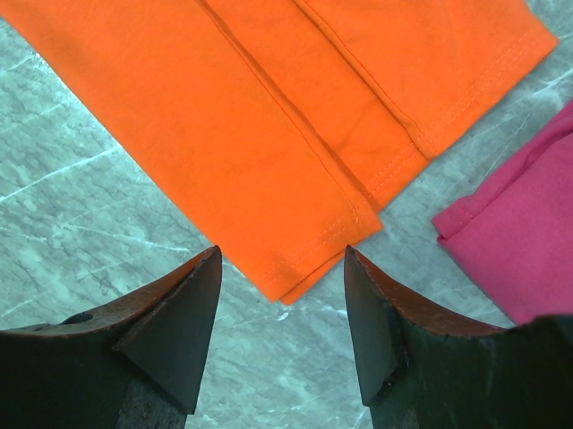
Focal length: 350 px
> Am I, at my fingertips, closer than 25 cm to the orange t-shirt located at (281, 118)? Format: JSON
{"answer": true}
